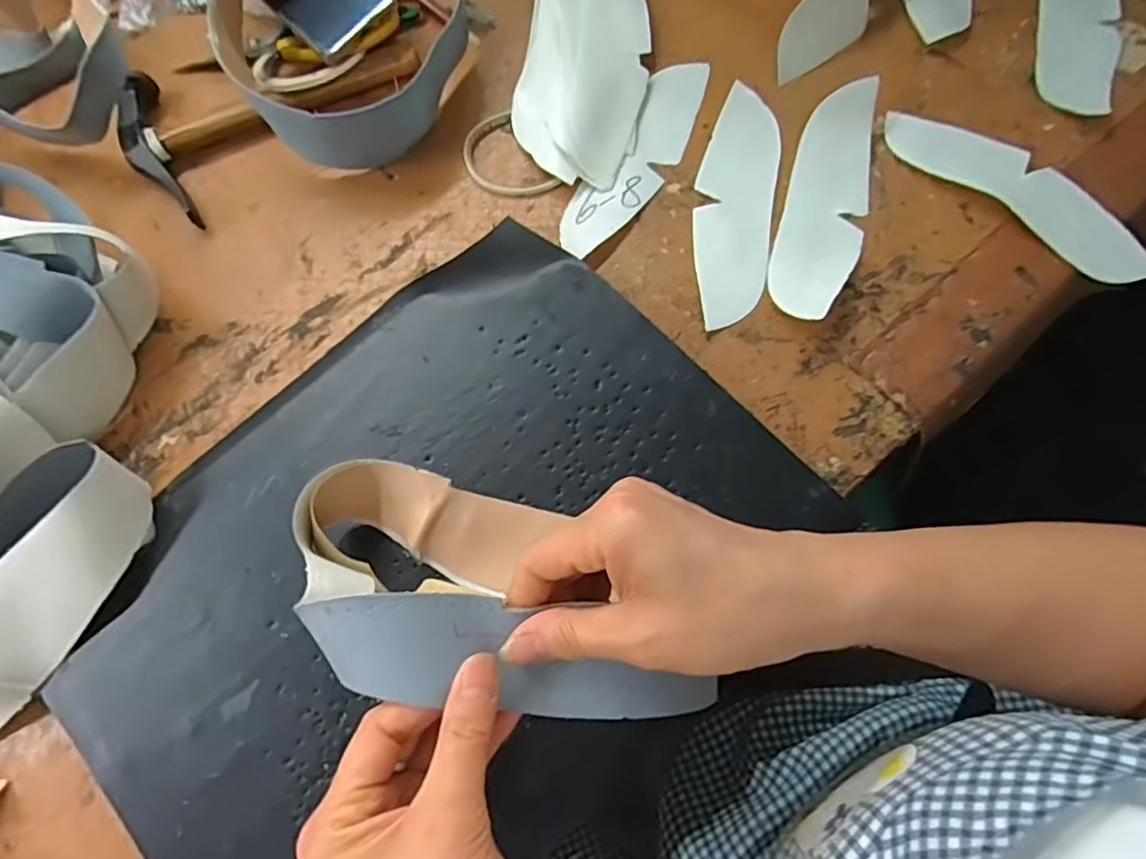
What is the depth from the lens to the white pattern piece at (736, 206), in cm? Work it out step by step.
Opposite edges: (741, 82), (713, 331)
Actual span parallel to the image plane: about 18.4 cm
Span in pixels = sqrt((741 - 713)^2 + (331 - 82)^2) = 251 px
Focal length: about 620 px
Distance = focal length * actual span / span in pixels = 620 * 18.4 / 251 = 45.5 cm
